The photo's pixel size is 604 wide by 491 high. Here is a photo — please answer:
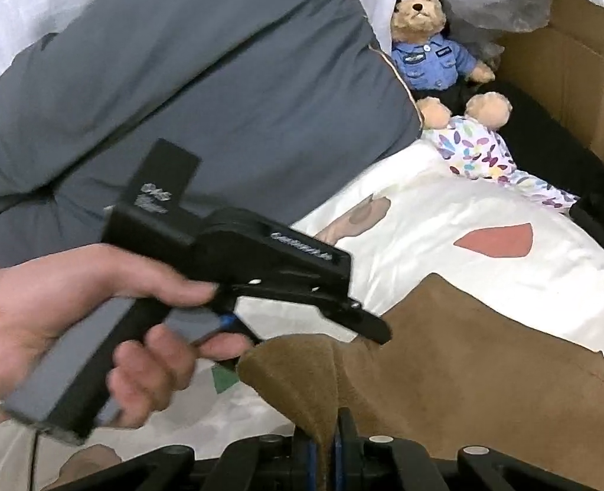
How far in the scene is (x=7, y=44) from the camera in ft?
1.575

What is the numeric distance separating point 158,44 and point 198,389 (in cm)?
39.9

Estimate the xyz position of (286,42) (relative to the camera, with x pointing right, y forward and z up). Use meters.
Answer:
(-0.021, 0.493, 0.247)

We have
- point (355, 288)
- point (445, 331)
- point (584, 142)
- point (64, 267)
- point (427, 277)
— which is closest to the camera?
point (64, 267)

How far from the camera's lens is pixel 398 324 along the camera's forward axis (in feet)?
1.201

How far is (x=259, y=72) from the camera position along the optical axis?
1.608ft

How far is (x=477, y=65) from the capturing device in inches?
25.15

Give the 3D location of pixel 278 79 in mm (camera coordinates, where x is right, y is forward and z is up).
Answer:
(-30, 494, 197)

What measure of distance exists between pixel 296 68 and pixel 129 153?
0.218 metres

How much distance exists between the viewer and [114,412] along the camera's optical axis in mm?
199

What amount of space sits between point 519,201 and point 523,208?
0.014 meters

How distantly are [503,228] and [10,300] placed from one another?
428 millimetres

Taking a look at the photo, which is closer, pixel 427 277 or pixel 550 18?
pixel 427 277

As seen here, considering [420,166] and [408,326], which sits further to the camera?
[420,166]

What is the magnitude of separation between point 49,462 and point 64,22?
555 mm

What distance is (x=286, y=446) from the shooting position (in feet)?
0.325

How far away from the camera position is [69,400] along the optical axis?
0.186m

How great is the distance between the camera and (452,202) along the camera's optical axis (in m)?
0.474

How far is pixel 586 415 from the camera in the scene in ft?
0.842

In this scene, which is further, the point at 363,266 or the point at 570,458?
the point at 363,266

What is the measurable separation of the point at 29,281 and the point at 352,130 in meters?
0.395

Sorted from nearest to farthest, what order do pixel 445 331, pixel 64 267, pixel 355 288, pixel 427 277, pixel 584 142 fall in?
1. pixel 64 267
2. pixel 445 331
3. pixel 427 277
4. pixel 355 288
5. pixel 584 142

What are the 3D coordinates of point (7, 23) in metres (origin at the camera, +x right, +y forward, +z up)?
(-0.422, 0.466, 0.338)
